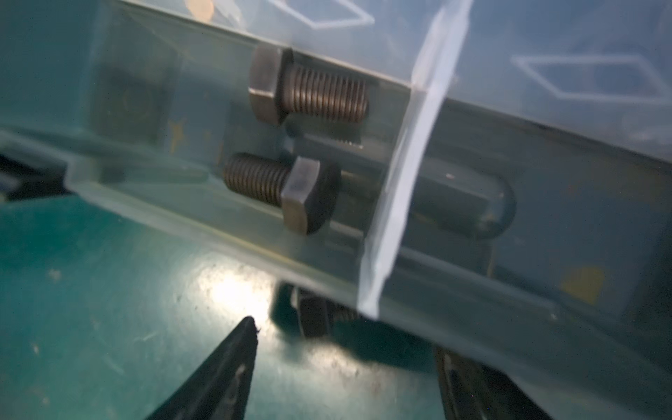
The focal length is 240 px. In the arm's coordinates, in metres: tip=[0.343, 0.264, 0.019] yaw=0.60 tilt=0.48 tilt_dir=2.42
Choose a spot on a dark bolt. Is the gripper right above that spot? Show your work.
Dark bolt: pixel (315, 317)
Where the gripper would land: (347, 331)
Error right in the picture ≈ -0.010 m
Error up in the picture ≈ 0.015 m
Picture right, in the arm's axes = (cos(yaw), sin(yaw)) = (cos(0.60), sin(0.60)) = (0.825, 0.565)
Picture up, in the arm's axes = (-sin(yaw), cos(yaw)) = (-0.565, 0.825)
Move = error right × picture right + error up × picture up = -0.010 × (0.825, 0.565) + 0.015 × (-0.565, 0.825) = (-0.017, 0.007) m
Target = tip + move = (0.343, 0.264) + (-0.017, 0.007) = (0.326, 0.271) m
Distance to move = √((-0.017)² + 0.007²) = 0.018 m
Lined up (within 0.02 m)? 0.018 < 0.02, so yes
